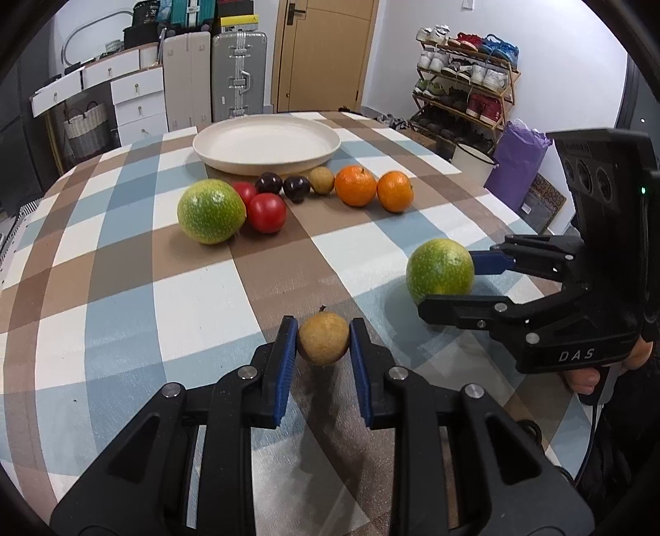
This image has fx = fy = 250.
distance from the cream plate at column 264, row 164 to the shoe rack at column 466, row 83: 79.2 inches.
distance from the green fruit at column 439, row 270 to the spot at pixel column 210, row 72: 82.7 inches.
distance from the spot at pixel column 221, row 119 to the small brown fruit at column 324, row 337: 85.4 inches.
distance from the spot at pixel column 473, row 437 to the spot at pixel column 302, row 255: 8.8 inches.
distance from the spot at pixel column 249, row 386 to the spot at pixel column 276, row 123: 20.8 inches.
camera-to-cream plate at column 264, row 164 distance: 12.3 inches.
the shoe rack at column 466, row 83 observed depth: 54.0 inches.
